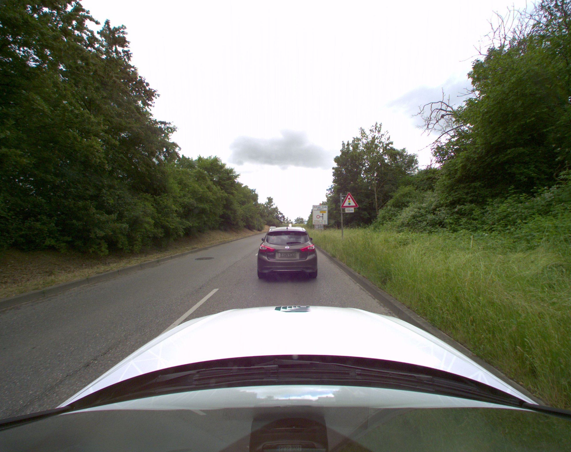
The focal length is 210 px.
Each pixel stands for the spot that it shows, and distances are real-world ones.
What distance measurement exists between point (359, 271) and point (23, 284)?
8.59 meters

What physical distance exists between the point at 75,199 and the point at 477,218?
18.3 m

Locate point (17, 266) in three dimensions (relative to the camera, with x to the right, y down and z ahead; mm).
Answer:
(-7506, 1150, 5899)

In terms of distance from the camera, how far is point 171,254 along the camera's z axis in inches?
407

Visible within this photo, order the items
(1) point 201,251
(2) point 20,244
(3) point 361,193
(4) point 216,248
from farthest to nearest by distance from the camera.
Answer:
(3) point 361,193 > (4) point 216,248 > (1) point 201,251 > (2) point 20,244

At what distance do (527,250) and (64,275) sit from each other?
1176 centimetres

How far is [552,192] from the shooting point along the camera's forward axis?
318 inches

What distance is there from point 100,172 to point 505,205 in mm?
18505

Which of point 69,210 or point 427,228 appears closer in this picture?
point 69,210

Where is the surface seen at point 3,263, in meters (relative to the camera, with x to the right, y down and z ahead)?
(-7.72, 1.04, 5.76)

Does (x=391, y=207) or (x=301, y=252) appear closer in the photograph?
(x=301, y=252)

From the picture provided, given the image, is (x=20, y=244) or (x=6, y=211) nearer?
(x=6, y=211)

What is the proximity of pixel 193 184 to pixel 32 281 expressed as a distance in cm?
1079

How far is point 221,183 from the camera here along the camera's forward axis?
26.9 m

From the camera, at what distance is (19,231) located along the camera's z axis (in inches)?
254

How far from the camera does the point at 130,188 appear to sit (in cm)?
1104

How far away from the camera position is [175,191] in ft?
42.4

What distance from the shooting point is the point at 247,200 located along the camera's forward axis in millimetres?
36720

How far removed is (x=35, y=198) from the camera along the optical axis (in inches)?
277

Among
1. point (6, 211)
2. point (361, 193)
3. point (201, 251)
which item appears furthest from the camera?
point (361, 193)

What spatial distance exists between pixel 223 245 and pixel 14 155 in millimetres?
12177

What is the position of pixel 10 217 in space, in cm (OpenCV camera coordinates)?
(-671, -17, 514)

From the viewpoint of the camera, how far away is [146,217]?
9631 mm
